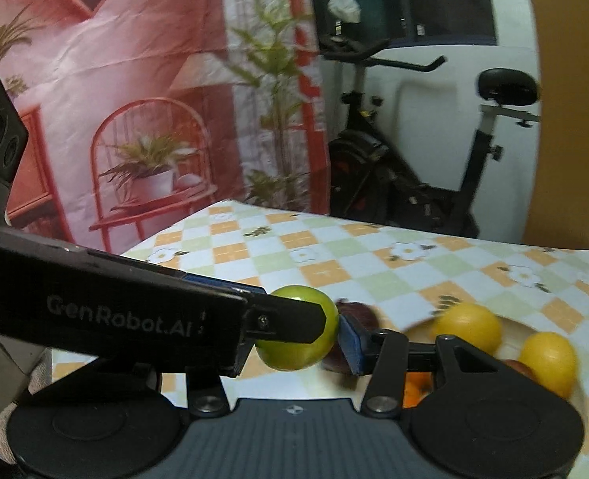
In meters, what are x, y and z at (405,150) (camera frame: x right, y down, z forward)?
(0.538, -0.434, 1.329)

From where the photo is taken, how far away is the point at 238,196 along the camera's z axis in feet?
3.540

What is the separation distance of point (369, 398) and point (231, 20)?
1.129 metres

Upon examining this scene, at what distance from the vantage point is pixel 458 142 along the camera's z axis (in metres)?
1.080

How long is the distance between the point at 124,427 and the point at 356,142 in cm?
126.6

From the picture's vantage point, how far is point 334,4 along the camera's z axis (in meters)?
1.282

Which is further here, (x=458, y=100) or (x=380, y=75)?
(x=380, y=75)

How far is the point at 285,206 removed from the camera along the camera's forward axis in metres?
1.197

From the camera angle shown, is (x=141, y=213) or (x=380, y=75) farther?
(x=380, y=75)

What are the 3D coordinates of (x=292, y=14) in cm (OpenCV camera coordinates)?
(-0.8, -88.9, 91.9)

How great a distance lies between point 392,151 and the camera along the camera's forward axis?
3.583 feet

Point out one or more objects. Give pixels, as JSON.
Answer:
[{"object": "orange fruit", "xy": [417, 380]}]

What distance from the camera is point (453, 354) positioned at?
74mm

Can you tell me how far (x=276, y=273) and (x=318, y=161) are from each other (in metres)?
0.911

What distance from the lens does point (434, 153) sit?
1.198 metres

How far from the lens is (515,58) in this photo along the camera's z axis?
0.715 meters

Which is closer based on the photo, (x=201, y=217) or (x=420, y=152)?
(x=201, y=217)

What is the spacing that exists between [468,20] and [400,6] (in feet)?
1.414
